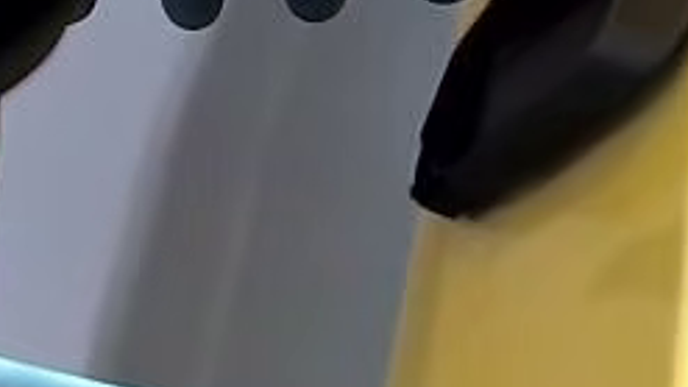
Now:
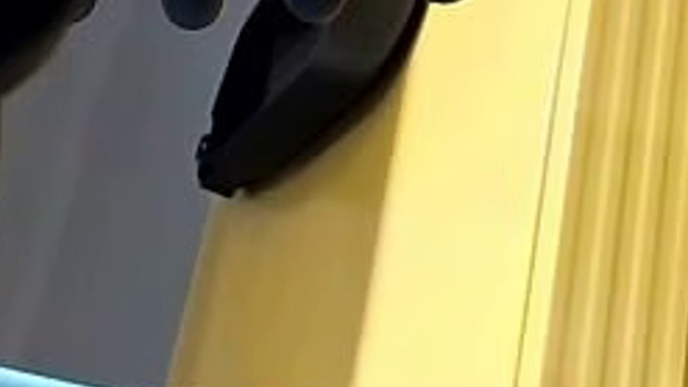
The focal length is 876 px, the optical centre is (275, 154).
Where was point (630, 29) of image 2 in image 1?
out of view
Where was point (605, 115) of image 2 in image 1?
out of view
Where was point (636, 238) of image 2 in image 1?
out of view
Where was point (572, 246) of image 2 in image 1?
out of view
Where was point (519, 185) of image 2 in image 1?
out of view
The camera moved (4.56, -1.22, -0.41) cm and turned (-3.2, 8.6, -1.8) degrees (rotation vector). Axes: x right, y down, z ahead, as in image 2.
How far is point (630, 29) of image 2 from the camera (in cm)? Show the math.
In image 1: out of view, so can't triangulate
Depth ≈ 19.6 cm
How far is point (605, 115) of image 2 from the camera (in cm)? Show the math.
In image 1: out of view, so can't triangulate
Depth ≈ 18.9 cm
